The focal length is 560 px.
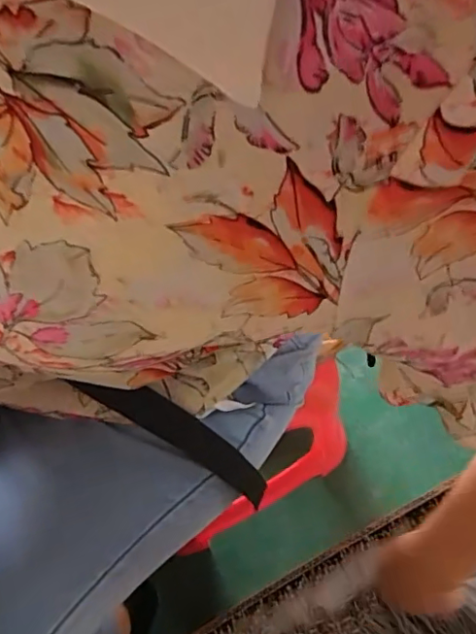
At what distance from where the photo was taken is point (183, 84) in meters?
0.151

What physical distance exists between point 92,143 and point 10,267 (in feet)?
0.195

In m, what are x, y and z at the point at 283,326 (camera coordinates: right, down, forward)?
(0.018, 0.005, 0.214)

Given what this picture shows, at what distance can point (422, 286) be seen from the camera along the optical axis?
200 millimetres

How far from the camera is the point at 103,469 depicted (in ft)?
1.203

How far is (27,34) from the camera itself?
0.486 ft

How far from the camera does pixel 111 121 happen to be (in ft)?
0.530

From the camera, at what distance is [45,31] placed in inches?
5.80

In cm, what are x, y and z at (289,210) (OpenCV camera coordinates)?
(1.6, -3.1, 17.9)

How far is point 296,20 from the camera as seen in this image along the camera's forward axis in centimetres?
13.7

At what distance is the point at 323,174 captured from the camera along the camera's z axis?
0.171 m

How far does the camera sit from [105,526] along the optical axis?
0.354 meters

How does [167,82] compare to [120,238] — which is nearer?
[167,82]

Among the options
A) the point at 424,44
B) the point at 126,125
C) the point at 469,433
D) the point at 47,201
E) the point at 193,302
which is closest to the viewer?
the point at 424,44

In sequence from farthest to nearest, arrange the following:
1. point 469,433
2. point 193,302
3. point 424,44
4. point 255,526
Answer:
point 255,526, point 469,433, point 193,302, point 424,44

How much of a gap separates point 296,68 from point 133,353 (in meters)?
0.119

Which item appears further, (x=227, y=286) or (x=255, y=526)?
(x=255, y=526)

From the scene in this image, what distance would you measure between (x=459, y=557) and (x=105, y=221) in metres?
0.349

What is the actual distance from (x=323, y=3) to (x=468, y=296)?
11.4 cm

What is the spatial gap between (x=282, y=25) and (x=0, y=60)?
6.9cm

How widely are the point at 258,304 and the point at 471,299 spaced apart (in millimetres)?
78

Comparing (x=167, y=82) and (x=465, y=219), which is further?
(x=465, y=219)

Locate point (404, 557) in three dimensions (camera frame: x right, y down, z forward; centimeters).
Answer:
(13.8, 19.9, 42.5)
